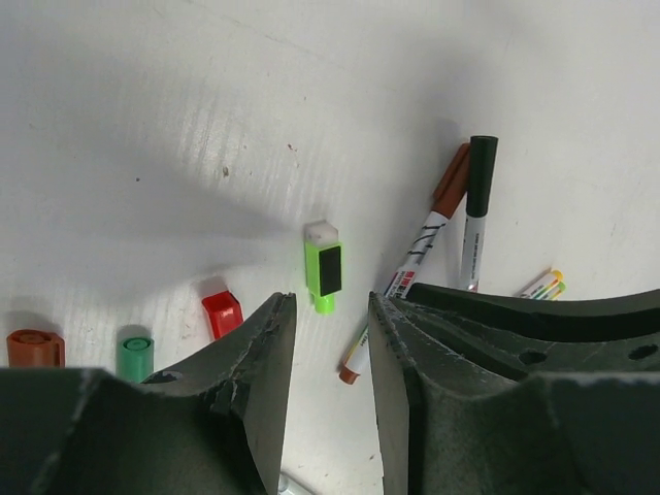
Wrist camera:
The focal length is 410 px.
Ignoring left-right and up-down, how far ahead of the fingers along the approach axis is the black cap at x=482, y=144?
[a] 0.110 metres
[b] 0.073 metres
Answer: [b] 0.073 metres
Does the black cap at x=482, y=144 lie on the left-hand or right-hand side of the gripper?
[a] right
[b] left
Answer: [a] right
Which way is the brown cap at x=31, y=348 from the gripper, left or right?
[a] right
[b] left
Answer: [b] left
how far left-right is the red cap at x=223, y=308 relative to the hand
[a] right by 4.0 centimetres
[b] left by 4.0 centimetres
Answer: [b] left by 4.0 centimetres
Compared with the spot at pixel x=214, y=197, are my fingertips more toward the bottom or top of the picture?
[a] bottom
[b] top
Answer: [a] bottom
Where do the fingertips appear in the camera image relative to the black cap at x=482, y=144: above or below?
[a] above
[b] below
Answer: [b] below
